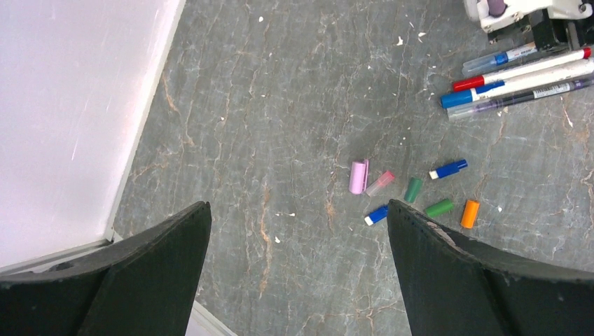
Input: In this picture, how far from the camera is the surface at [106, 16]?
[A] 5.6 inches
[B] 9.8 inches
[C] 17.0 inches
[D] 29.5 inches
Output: C
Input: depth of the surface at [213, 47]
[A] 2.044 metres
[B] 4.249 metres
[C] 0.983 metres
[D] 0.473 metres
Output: D
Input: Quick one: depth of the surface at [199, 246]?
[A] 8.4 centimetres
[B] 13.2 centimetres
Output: B
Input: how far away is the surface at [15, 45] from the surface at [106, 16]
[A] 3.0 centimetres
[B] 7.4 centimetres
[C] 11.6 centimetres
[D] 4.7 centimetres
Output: C
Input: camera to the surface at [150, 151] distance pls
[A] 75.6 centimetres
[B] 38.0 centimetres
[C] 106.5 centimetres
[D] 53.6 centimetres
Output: D
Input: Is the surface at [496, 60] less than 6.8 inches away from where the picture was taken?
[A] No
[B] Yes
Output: A
